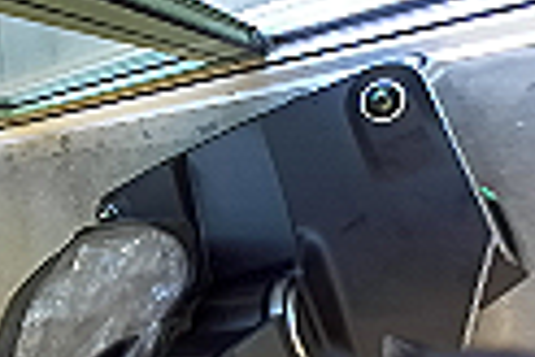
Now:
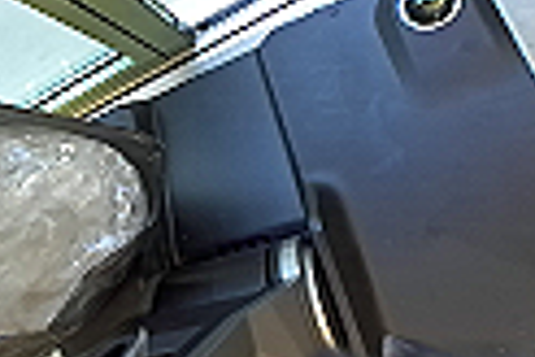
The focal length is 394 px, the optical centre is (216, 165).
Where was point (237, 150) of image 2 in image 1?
[255, 198]
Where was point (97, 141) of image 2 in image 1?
[148, 227]
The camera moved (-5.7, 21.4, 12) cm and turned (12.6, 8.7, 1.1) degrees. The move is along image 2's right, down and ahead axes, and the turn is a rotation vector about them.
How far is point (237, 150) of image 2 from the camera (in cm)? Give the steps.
Same point in image 1: (255, 198)
Lens distortion: small
Corrected for the turn = (255, 198) rotated by (-12.6, -8.7, -1.1) degrees = (197, 288)
Parallax in y = 288 - 150 = 138 px
Pixels from centre = 288 - 165 = 123 px
Depth = (focal length * move down - pixels from centre * move ahead) / parallax = (394 * 21.4 - 123 * 12) / 138 = (8431.6 - 1476) / 138 = 6955.6 / 138 = 50.4 cm
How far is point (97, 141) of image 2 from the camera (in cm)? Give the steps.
Same point in image 1: (148, 227)
Lens distortion: small
Corrected for the turn = (148, 227) rotated by (-12.6, -8.7, -1.1) degrees = (80, 327)
Parallax in y = 327 - 141 = 186 px
Pixels from centre = 327 - 165 = 162 px
Depth = (focal length * move down - pixels from centre * move ahead) / parallax = (394 * 21.4 - 162 * 12) / 186 = (8431.6 - 1944) / 186 = 6487.6 / 186 = 34.9 cm
